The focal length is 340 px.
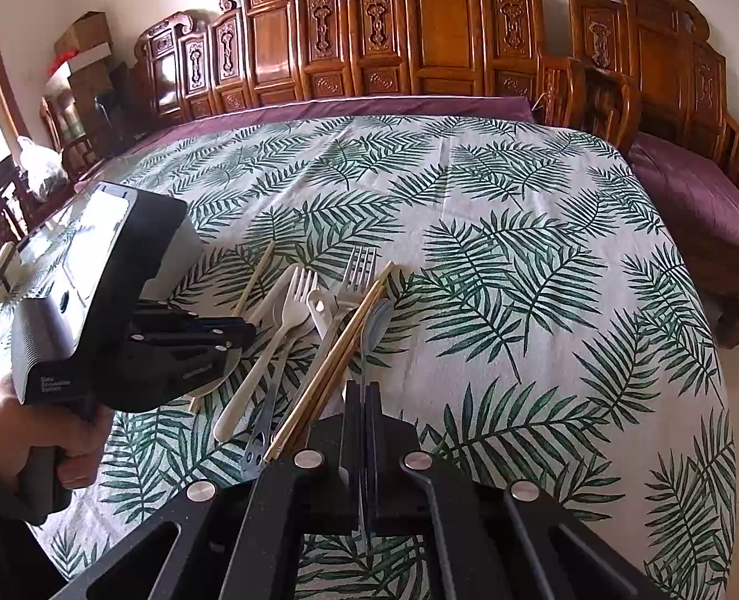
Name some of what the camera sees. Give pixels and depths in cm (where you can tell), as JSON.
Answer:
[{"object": "metal spoon", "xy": [381, 319], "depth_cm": 26.1}, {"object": "palm-leaf tablecloth", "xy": [530, 266], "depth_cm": 28.0}, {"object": "purple cushion", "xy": [696, 194]}]

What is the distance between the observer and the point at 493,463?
0.177 meters

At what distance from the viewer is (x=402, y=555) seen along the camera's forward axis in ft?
0.485

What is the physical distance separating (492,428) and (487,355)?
2.13 inches

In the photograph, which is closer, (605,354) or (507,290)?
(605,354)

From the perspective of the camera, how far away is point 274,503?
0.063 metres

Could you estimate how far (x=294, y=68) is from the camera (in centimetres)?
112.2

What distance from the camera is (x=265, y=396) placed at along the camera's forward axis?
227 mm

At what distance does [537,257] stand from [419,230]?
118 mm

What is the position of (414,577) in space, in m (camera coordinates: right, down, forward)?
(0.025, 0.150, 0.138)

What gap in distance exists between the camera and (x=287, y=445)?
19.2cm

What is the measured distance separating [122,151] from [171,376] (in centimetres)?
186.9

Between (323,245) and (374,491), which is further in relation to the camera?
(323,245)

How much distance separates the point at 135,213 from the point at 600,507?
0.291m

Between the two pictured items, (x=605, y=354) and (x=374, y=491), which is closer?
(x=374, y=491)

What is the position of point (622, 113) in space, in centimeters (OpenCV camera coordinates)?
(57.0, -42.4, 52.1)

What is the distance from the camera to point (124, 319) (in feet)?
0.408

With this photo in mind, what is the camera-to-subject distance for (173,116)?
1.403 meters
